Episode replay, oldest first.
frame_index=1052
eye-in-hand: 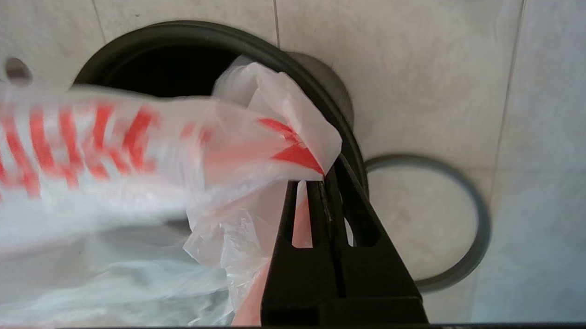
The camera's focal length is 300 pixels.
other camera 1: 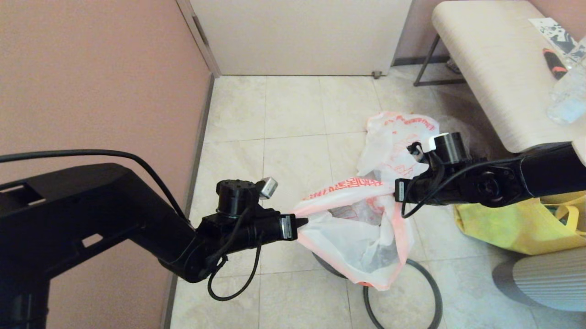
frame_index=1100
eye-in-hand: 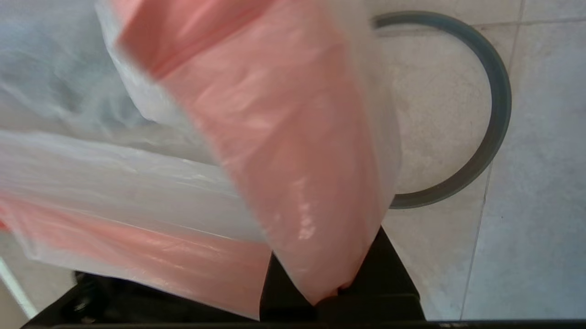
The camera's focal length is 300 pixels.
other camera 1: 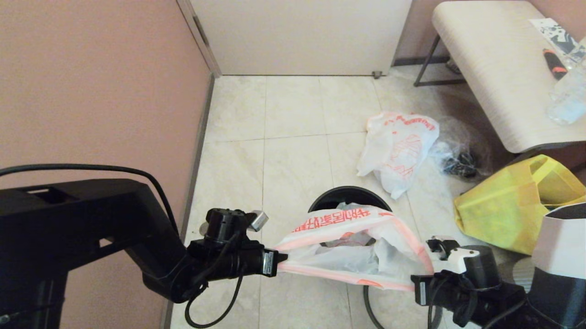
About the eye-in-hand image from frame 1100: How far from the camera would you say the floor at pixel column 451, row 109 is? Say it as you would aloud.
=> thirty-four centimetres
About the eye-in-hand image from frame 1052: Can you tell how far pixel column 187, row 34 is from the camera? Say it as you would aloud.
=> nineteen centimetres
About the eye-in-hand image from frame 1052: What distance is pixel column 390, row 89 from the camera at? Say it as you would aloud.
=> thirty-eight centimetres
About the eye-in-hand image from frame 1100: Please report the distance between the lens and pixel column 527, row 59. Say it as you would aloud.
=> thirty-one centimetres
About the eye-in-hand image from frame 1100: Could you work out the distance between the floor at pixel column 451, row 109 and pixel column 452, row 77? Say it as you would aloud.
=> four centimetres
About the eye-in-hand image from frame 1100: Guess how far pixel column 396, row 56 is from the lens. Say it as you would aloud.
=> thirty-three centimetres
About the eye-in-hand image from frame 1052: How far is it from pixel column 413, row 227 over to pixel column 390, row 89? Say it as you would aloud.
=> twenty-two centimetres
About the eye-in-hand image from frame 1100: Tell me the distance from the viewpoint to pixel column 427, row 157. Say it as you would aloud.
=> thirty-eight centimetres
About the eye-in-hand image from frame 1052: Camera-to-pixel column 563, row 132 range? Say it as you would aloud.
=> thirty-five centimetres
